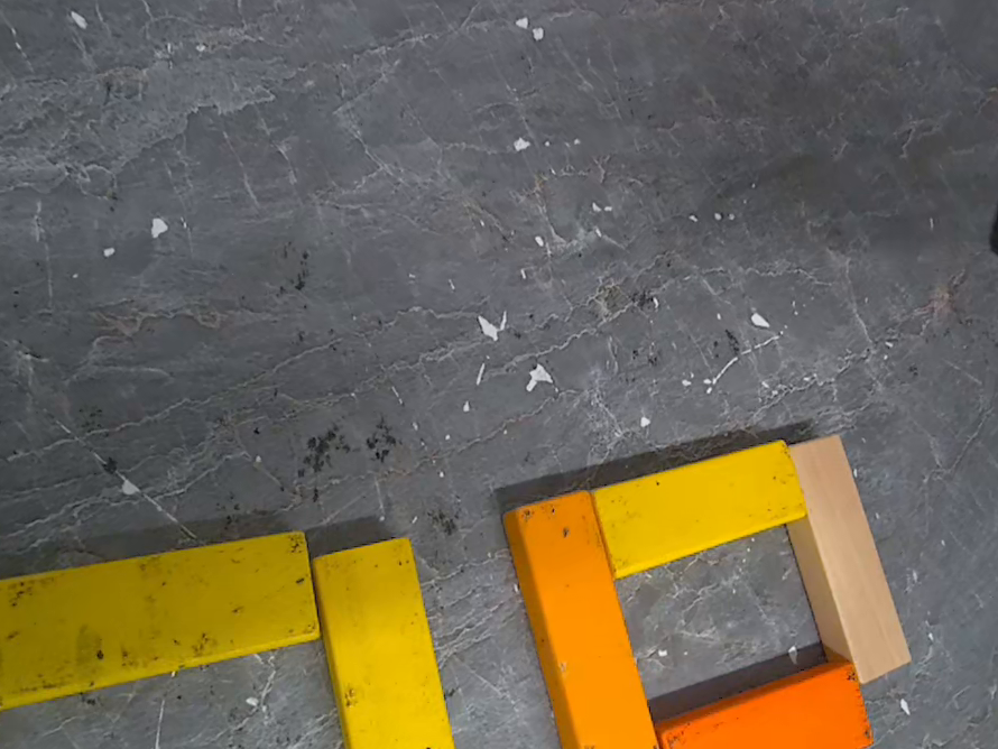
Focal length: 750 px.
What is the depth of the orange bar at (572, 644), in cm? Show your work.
Actual size ≈ 3.1 cm
Edges: (538, 653), (626, 630)
Apparent size = √((626 - 538)² + (653 - 630)²) = 91 px
Distance = focal length × actual size / apparent size = 750 × 3.1 / 91 = 25.5 cm
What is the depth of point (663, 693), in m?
0.270
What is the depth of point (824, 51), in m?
0.382
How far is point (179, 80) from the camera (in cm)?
25.0
